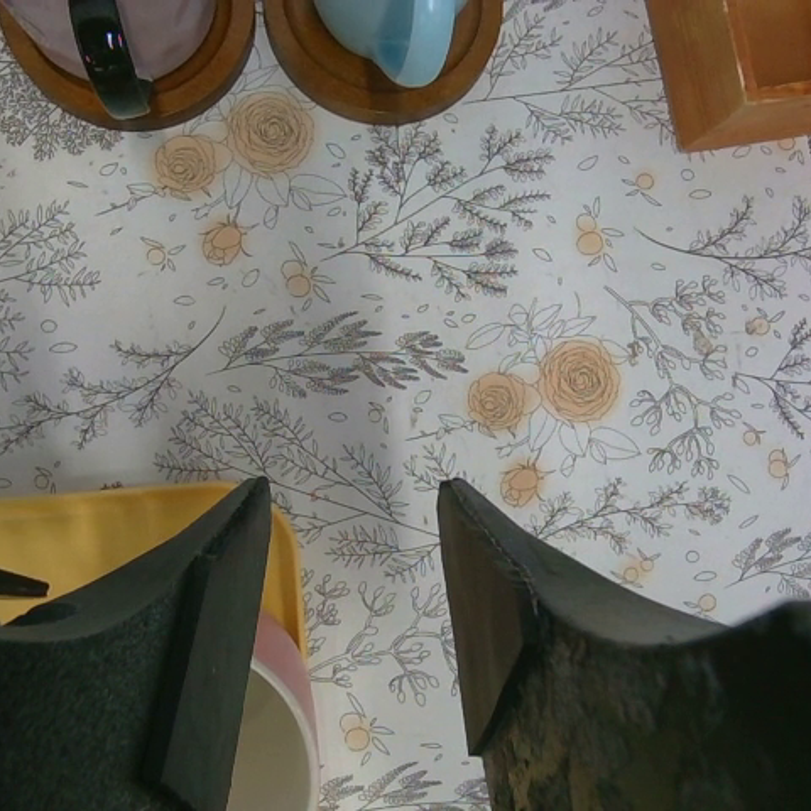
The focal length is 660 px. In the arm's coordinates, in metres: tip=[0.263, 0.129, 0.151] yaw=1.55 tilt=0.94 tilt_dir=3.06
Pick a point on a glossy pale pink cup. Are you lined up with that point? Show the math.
Glossy pale pink cup: at (277, 772)
Going straight down, the gripper lands at: (330, 477)
Offset right in the image ≈ -0.019 m
Offset up in the image ≈ -0.082 m
Image right, in the arm's axes = (cos(yaw), sin(yaw)) = (cos(1.55), sin(1.55)) = (0.021, 1.000)
Image up, in the arm's axes = (-sin(yaw), cos(yaw)) = (-1.000, 0.021)
Move = offset right × image right + offset up × image up = -0.019 × (0.021, 1.000) + (-0.082) × (-1.000, 0.021) = (0.082, -0.021) m
New position = tip + move = (0.263, 0.129) + (0.082, -0.021) = (0.345, 0.108) m
Length of the move = √(0.082² + (-0.021)²) = 0.085 m
Lined up (within 0.02 m)? 0.085 ≥ 0.02, so no
